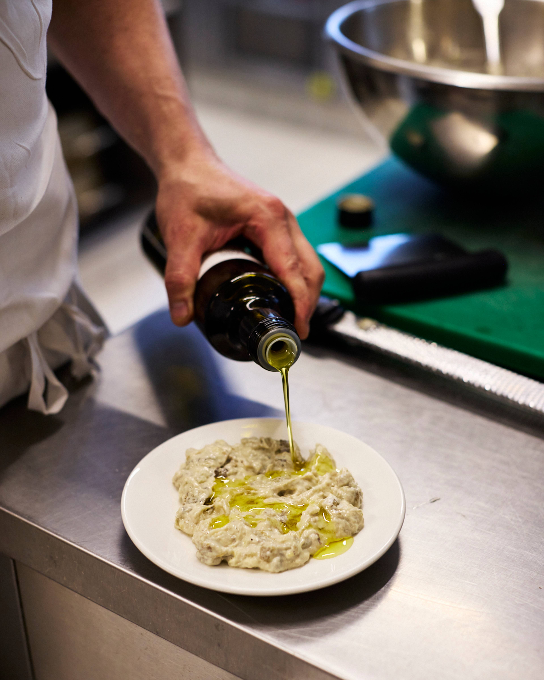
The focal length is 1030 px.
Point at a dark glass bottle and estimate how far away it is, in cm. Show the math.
Location: (238, 302)
Edges: (149, 216), (295, 359)
Apparent size = sqrt((295 - 149)^2 + (359 - 216)^2) = 204 px
Physical size: about 16.2 cm
Distance from the camera = focal length * physical size / apparent size = 1030 * 16.2 / 204 = 81.8 cm
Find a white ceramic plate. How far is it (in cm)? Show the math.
Location: (180, 549)
Edges: (121, 512), (402, 508)
Apparent size = sqrt((402 - 121)^2 + (512 - 508)^2) = 281 px
Physical size: about 20.1 cm
Distance from the camera = focal length * physical size / apparent size = 1030 * 20.1 / 281 = 73.7 cm
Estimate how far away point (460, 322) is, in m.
0.982
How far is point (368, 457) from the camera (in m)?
0.785
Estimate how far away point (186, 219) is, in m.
0.875
